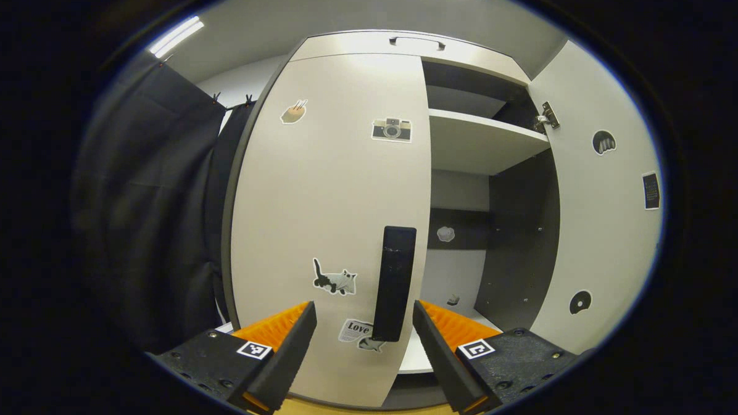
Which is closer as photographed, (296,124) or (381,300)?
(381,300)

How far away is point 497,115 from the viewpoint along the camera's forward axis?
402 mm

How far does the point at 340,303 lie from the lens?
0.211 m

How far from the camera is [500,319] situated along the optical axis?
0.324 meters

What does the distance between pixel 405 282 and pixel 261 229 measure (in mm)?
186

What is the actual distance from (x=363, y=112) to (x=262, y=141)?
0.492 feet

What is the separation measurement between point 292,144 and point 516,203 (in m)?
0.470

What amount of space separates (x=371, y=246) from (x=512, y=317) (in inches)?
15.45

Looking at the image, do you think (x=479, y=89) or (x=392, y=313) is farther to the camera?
(x=479, y=89)

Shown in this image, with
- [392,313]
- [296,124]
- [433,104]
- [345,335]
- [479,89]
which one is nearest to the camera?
[392,313]

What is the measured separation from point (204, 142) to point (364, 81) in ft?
3.173

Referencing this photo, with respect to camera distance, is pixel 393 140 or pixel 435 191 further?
pixel 435 191

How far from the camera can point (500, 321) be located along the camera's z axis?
31.9 cm

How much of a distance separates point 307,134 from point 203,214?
87.6 cm

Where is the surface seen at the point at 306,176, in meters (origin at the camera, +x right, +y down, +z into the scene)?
(-0.075, -0.043, 0.229)

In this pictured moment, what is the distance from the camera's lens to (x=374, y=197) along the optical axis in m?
0.222

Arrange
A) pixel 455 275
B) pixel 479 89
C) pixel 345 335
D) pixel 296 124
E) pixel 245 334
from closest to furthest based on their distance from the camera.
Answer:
1. pixel 245 334
2. pixel 345 335
3. pixel 296 124
4. pixel 479 89
5. pixel 455 275

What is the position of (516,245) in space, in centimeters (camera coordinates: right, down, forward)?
(33.5, 9.8, 34.9)

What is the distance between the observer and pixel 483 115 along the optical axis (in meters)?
0.429

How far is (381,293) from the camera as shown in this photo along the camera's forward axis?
0.176 m

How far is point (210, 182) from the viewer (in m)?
0.748

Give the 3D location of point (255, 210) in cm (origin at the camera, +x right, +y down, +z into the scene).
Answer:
(-14.7, 0.5, 22.8)

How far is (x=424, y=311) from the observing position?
0.126 metres
